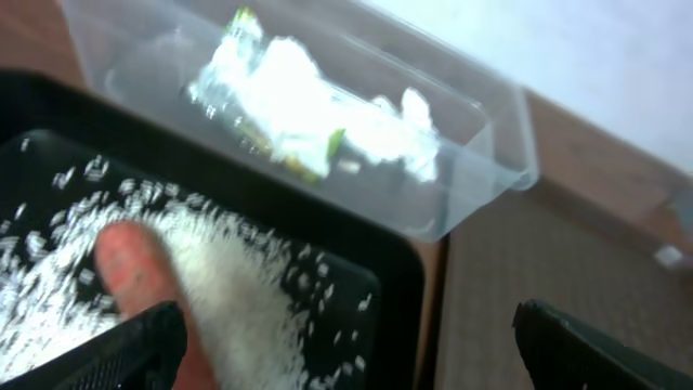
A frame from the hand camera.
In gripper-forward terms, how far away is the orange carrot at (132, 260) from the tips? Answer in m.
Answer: Roughly 0.068 m
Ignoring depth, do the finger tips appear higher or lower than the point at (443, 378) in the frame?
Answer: Higher
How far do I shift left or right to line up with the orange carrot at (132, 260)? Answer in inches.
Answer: 4.1 in to the left
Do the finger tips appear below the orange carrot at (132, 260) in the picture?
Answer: Yes
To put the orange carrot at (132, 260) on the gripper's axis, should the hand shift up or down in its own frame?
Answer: Down
